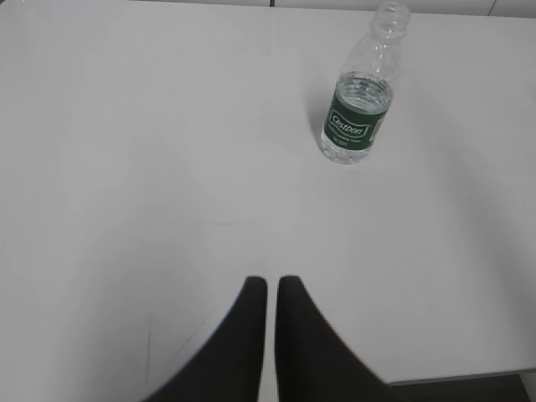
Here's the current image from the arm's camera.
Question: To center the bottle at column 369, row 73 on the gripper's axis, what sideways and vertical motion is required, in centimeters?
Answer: The in-plane displacement from the gripper axis to the bottle at column 369, row 73 amounts to 9.1 centimeters to the right and 3.3 centimeters up.

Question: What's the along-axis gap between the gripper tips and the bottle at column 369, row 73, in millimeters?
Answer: In the gripper's forward direction, the gap from the tips to the bottle at column 369, row 73 measures 301 millimeters.

